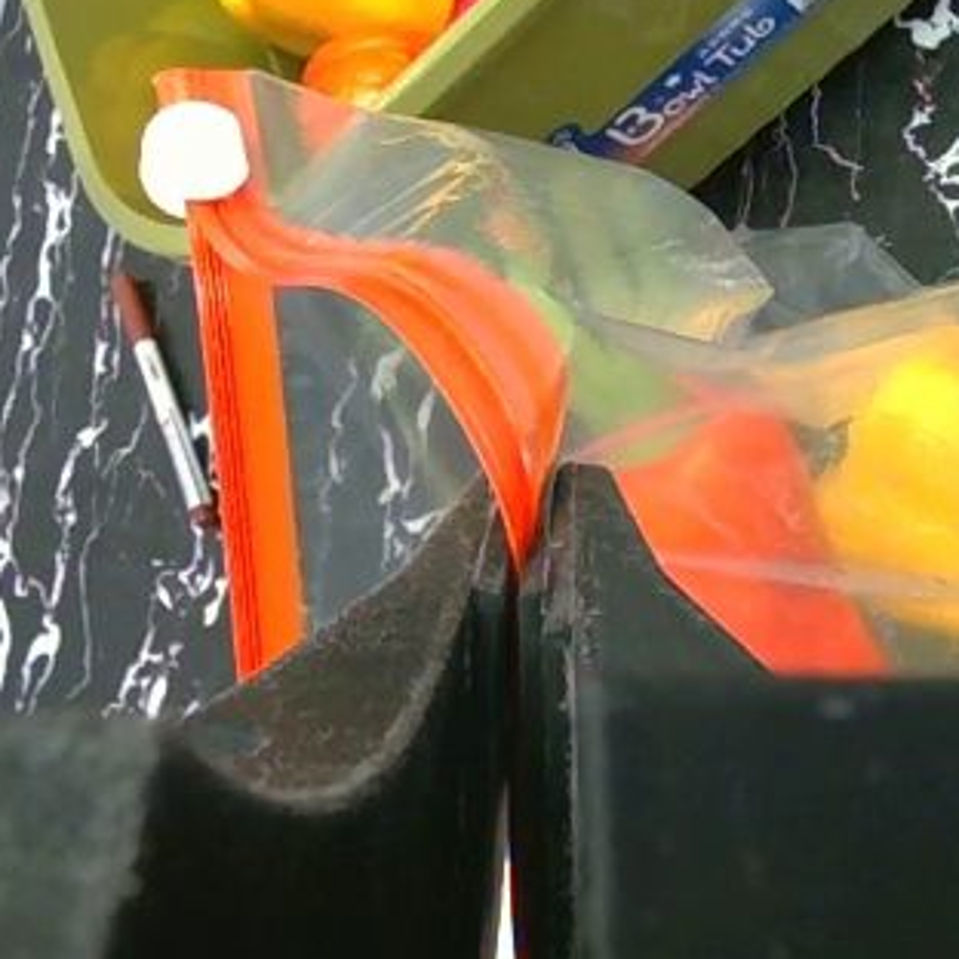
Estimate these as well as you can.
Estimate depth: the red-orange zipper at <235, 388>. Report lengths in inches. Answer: 8.0 in
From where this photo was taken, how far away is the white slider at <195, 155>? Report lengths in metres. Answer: 0.201 m
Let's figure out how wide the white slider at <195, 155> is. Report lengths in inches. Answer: 0.6 in
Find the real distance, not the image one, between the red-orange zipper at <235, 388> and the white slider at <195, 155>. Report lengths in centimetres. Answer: 3.6 cm
